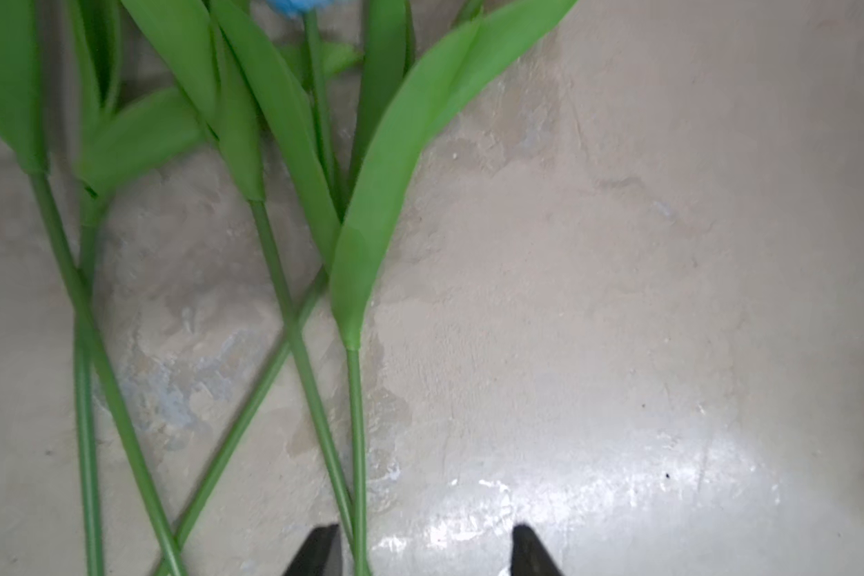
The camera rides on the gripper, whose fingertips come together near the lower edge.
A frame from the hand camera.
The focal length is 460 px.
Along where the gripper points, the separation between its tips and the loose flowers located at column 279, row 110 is 8.9cm.
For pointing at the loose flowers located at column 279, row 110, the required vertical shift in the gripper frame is up.
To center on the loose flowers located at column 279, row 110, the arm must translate left.
